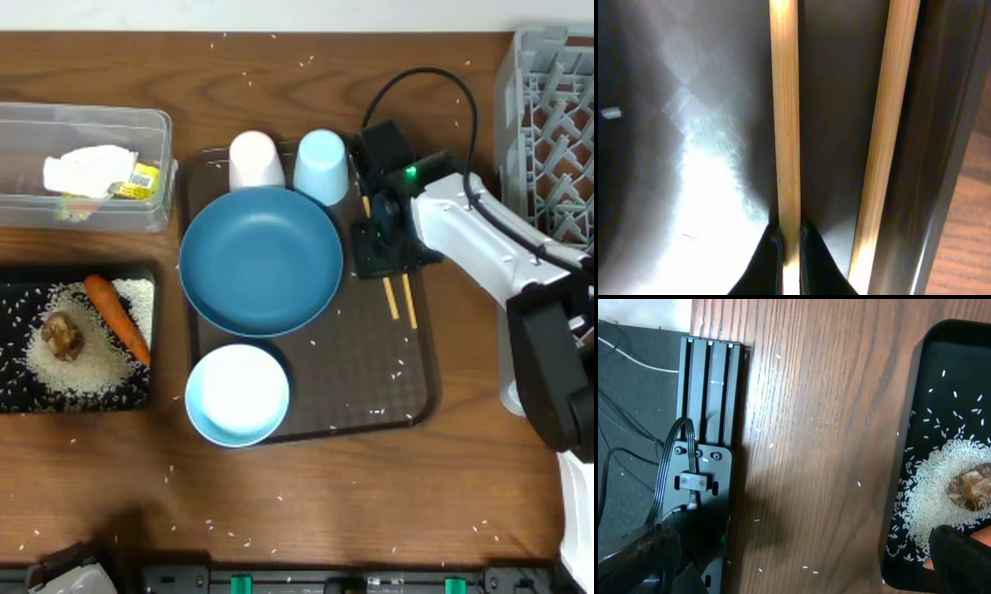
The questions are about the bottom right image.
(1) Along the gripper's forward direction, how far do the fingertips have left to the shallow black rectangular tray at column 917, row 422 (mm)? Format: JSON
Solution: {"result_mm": 197}
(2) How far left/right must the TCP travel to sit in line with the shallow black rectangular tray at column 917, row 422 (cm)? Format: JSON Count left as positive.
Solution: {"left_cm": -12.0}
